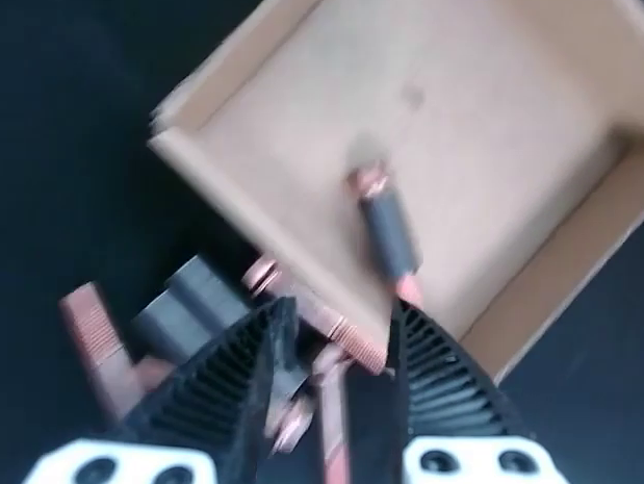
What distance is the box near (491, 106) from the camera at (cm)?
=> approximately 21 cm
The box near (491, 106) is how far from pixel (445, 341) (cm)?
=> approximately 14 cm
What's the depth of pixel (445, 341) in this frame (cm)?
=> approximately 11 cm
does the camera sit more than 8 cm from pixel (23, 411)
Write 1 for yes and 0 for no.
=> 1
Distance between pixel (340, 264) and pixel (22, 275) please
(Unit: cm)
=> approximately 13 cm
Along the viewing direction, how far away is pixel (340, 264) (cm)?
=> approximately 21 cm
